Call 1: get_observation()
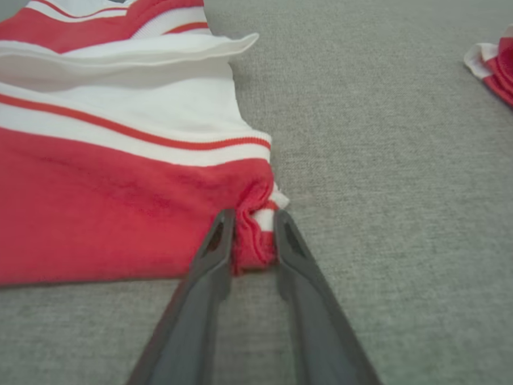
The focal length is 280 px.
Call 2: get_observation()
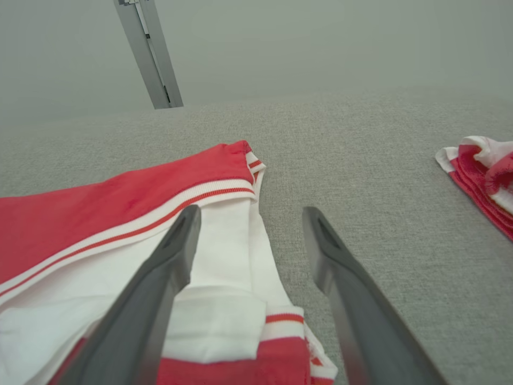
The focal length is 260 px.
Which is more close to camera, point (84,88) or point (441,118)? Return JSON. {"value": "point (441,118)"}
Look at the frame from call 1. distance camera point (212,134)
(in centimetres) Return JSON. {"value_cm": 11.0}
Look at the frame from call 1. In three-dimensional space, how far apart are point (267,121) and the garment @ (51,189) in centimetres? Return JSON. {"value_cm": 9.4}
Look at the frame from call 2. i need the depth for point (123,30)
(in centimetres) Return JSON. {"value_cm": 54.1}
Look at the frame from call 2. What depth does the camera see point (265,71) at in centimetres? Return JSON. {"value_cm": 60.5}
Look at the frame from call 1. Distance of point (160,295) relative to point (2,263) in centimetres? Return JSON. {"value_cm": 5.3}
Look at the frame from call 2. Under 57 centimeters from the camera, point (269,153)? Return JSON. {"value": true}
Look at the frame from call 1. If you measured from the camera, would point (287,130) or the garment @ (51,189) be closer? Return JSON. {"value": "garment @ (51,189)"}
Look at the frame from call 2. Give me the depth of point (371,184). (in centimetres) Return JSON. {"value_cm": 20.4}
